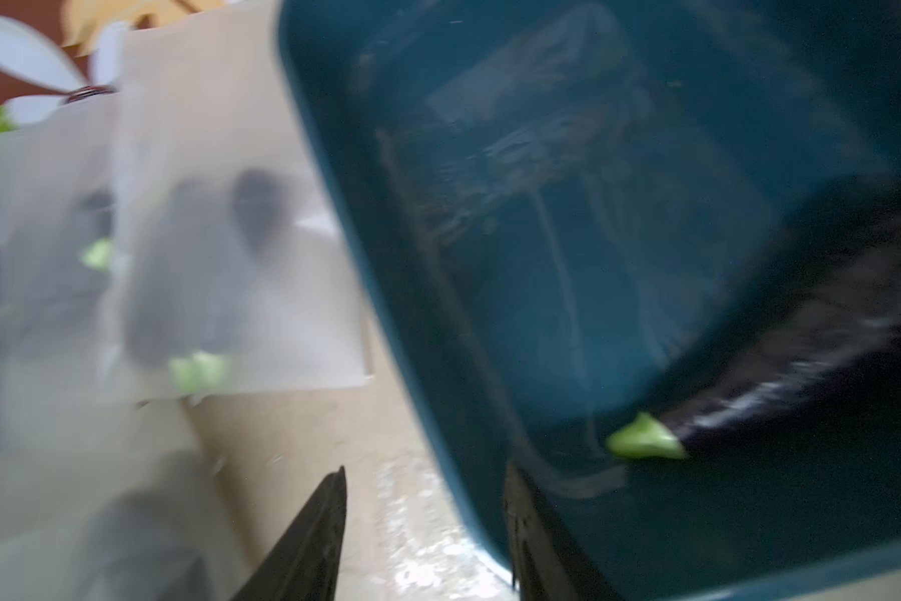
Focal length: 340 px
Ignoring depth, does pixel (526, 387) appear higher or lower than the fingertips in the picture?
higher
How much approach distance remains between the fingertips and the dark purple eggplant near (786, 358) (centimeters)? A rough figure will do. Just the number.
5
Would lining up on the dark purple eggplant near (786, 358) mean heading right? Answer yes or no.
yes
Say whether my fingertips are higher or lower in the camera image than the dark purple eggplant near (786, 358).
lower
